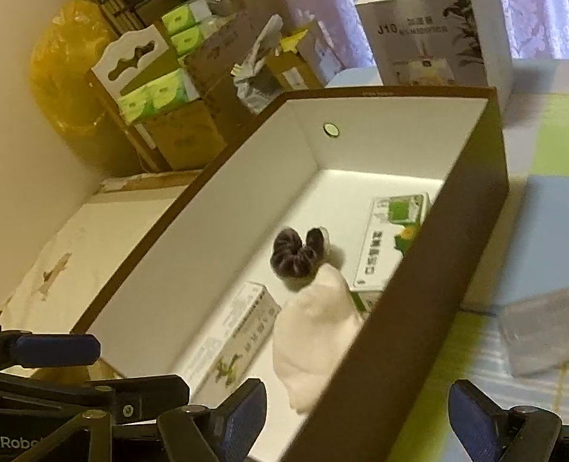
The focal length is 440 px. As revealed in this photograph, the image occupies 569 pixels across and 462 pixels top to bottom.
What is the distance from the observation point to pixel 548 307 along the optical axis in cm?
24.9

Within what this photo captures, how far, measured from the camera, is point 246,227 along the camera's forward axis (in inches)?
18.95

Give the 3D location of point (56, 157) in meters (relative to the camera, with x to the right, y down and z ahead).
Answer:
(-0.863, -0.291, 1.518)

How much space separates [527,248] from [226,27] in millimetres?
1175

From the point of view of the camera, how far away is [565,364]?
0.261 m

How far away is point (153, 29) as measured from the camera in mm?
1443

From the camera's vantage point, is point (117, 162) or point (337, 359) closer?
point (337, 359)

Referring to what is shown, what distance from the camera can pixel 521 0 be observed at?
1.163 m

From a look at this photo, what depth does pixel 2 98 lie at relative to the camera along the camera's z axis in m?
1.314

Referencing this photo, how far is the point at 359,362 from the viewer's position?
22.1 centimetres

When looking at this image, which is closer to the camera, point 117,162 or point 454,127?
point 454,127

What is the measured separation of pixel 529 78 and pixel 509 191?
0.244m

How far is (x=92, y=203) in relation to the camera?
1591 mm

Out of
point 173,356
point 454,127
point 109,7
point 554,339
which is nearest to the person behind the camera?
point 554,339

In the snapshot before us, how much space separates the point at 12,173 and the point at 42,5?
627 mm

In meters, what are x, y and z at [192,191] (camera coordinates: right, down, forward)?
(-0.088, -0.038, 0.421)

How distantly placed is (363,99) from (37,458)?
42.4 cm

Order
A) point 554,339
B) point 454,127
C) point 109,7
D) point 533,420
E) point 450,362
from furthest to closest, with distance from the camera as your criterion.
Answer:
point 109,7 > point 454,127 > point 450,362 > point 554,339 > point 533,420

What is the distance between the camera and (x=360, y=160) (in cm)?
49.9

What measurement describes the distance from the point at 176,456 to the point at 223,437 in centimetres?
2.3

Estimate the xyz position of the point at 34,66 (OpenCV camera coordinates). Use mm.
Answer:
(-882, -582, 1305)

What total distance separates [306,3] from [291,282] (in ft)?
4.880

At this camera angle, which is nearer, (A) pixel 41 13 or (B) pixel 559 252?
(B) pixel 559 252
